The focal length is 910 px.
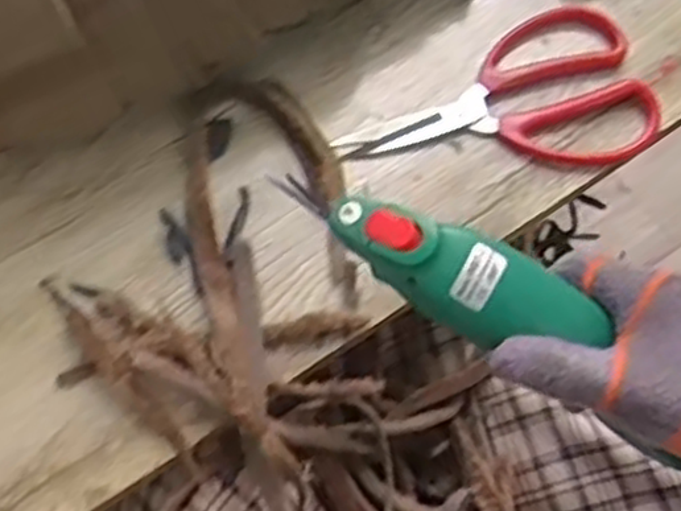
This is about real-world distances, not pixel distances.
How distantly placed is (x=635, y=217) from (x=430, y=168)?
0.65m

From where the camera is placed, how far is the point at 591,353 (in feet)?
1.22

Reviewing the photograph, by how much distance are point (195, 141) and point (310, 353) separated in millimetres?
146

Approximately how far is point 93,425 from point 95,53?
193 mm

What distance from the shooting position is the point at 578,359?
37.0 centimetres

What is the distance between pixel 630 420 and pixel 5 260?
0.35 metres

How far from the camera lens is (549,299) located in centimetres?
39.1

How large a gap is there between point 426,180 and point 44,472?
267 mm

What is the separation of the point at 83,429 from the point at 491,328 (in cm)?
23.1

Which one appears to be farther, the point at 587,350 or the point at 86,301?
the point at 86,301

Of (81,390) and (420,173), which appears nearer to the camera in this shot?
(81,390)

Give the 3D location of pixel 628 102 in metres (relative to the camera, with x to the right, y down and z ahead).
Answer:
(0.177, -0.094, 0.558)

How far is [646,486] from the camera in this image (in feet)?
1.66

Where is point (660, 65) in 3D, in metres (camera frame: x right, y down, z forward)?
(0.202, -0.120, 0.576)

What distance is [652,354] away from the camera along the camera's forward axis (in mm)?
372

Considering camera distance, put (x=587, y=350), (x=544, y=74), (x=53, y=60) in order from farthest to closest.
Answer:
1. (x=544, y=74)
2. (x=53, y=60)
3. (x=587, y=350)

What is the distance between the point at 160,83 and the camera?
499 millimetres

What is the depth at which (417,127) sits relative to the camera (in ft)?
1.84

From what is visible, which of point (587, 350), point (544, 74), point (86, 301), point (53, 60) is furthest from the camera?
point (544, 74)

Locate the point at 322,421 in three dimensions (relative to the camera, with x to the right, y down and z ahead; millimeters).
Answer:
(-10, 95, 520)

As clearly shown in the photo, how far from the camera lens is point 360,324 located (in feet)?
1.64

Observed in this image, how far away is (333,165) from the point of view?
535mm

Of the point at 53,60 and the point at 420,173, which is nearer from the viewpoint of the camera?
the point at 53,60
